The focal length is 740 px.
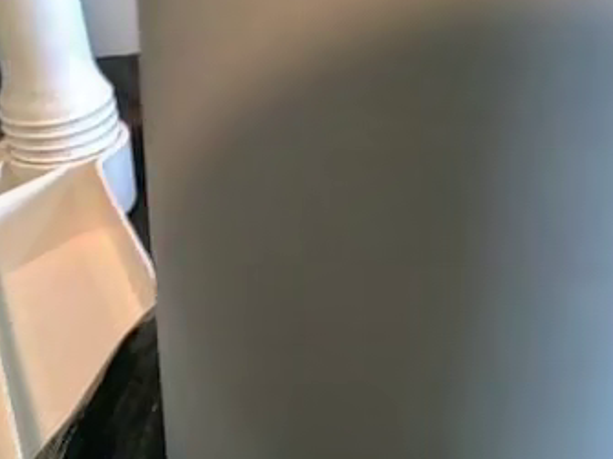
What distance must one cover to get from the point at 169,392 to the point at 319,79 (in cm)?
2.8

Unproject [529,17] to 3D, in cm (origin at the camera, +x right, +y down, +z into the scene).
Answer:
(1.3, -1.2, 4.3)

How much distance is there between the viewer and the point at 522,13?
4.3 centimetres

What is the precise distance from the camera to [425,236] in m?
0.05

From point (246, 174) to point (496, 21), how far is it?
0.02 m

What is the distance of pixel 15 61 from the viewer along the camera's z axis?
31.7 cm

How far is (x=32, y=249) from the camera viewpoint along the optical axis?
293 mm

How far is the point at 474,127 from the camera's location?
0.04m

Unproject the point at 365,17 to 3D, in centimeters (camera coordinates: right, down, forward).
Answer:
(0.4, -1.3, 4.4)

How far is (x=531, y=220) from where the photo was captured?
0.05 meters

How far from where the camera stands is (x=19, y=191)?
0.28 m

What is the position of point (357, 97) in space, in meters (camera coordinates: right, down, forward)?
(0.003, -0.008, 0.046)

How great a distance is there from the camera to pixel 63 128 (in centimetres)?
31.5

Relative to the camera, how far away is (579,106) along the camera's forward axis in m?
0.04
